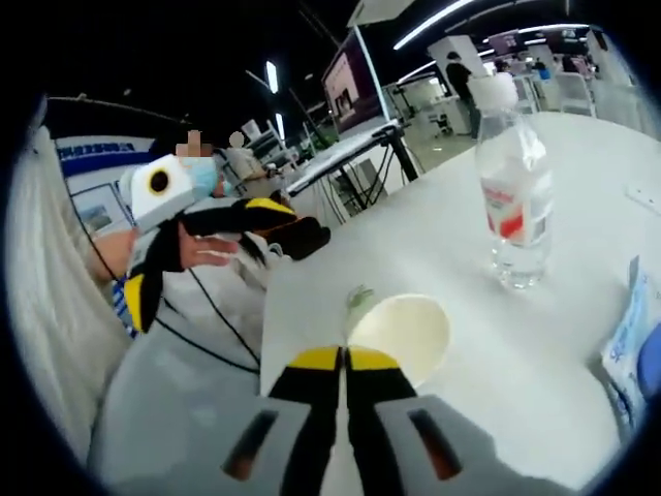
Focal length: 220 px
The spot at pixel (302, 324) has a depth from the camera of 28.2 centimetres.
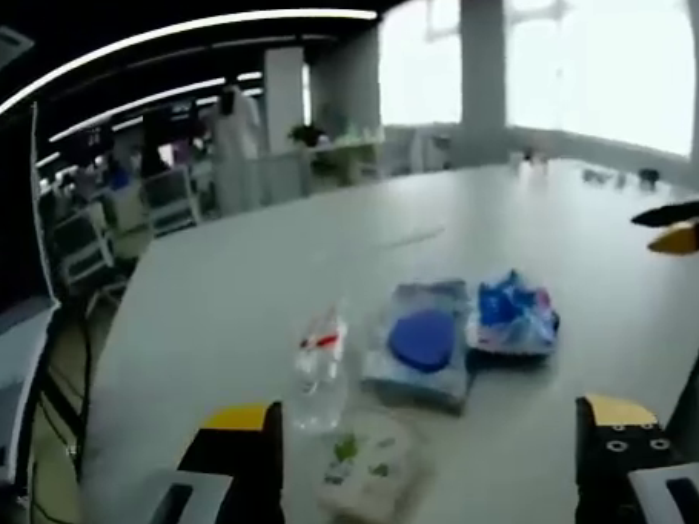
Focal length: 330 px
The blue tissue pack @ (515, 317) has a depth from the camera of 31.9 centimetres.
